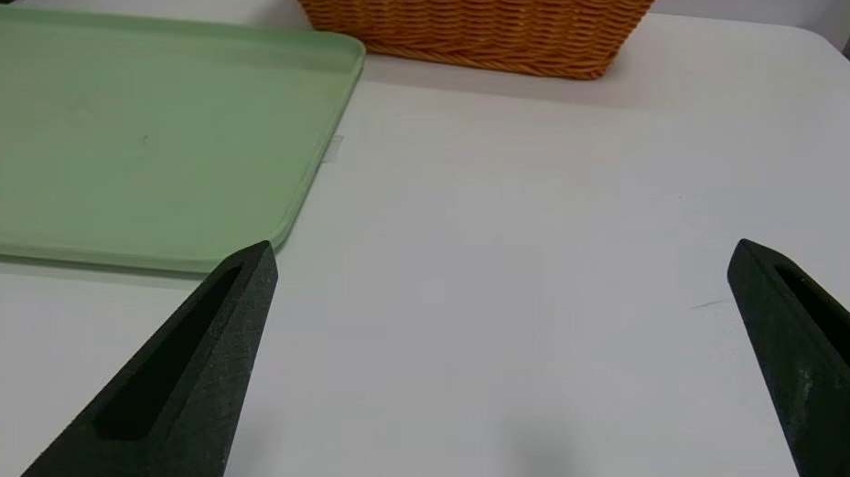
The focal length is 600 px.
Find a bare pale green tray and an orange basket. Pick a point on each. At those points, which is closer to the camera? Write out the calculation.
Bare pale green tray: at (84, 138), depth ≈ 33.7 cm
Orange basket: at (528, 13), depth ≈ 39.7 cm
Comparison: 33.7 < 39.7
Answer: bare pale green tray
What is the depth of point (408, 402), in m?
0.220
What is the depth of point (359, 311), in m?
0.253
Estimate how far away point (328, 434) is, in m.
0.208
